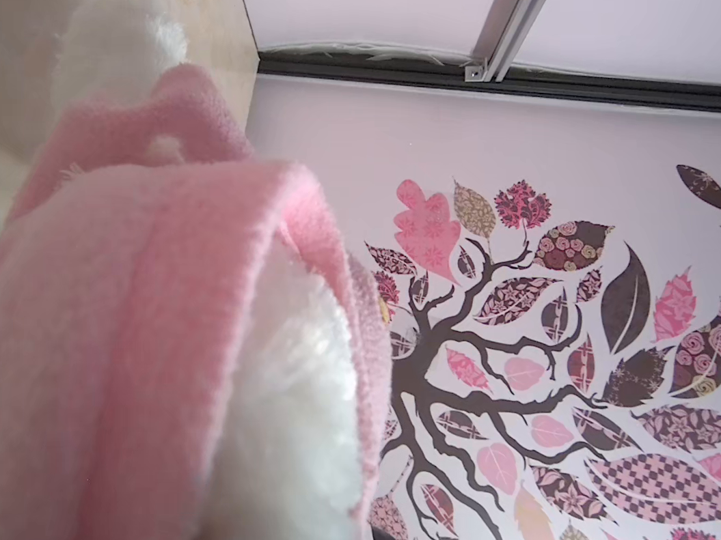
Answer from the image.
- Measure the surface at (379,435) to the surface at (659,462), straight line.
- 84.0 cm
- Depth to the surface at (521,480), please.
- 79.2 cm
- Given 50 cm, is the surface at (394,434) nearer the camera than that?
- No
